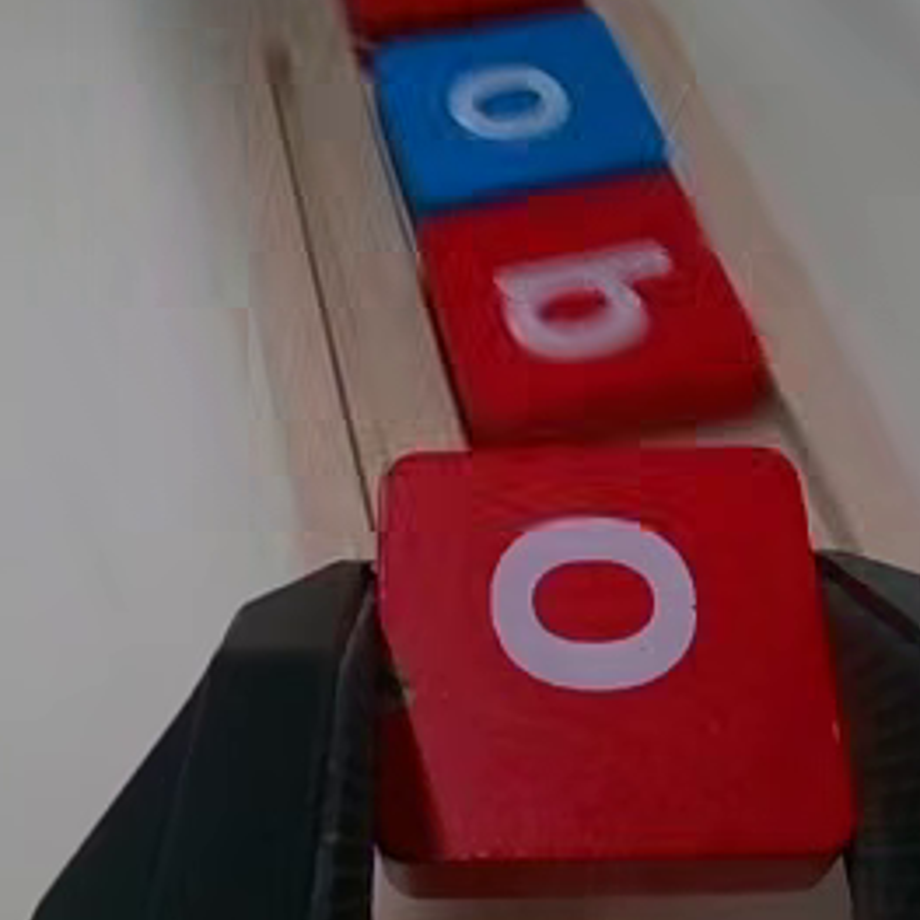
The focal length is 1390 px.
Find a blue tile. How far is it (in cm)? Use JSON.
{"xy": [515, 106], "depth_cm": 16.6}
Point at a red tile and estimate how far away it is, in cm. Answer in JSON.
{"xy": [599, 617], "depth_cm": 9.6}
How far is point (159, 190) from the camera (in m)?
0.192
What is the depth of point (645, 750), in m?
0.090
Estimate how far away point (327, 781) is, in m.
0.070
